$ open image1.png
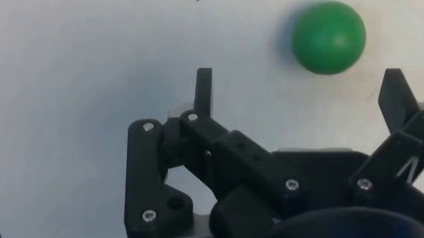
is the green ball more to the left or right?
Right.
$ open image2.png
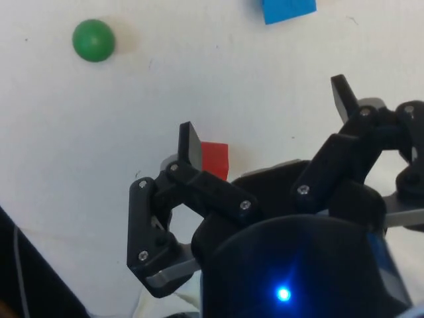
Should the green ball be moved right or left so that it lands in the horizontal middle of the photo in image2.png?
Right.
